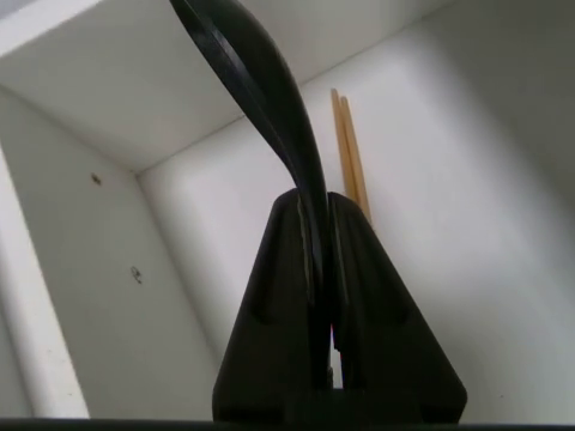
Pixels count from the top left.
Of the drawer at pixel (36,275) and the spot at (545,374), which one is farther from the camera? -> spot at (545,374)
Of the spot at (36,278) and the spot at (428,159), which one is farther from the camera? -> spot at (428,159)
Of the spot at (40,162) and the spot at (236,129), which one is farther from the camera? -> spot at (236,129)
